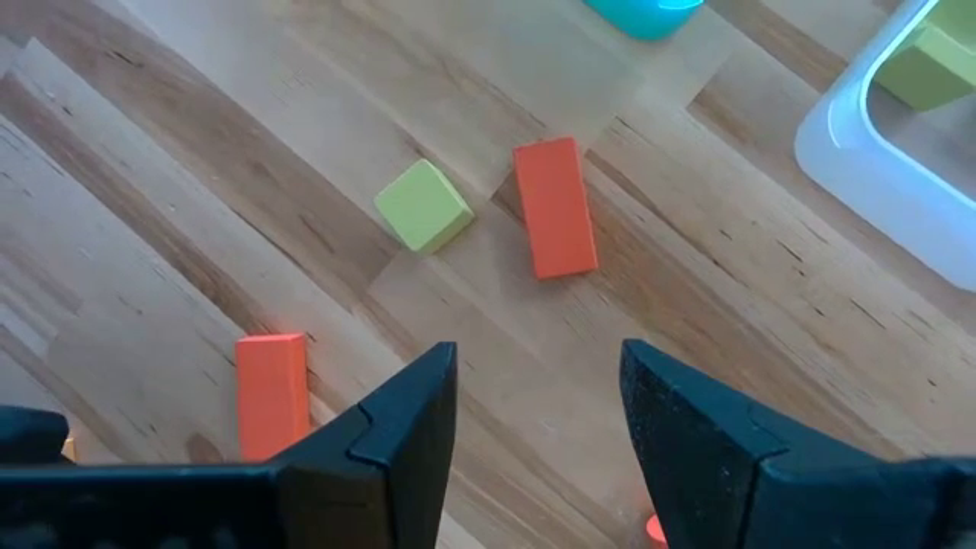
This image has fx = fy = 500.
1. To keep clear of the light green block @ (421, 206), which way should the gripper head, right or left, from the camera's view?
right
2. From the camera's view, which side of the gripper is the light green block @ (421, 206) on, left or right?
left
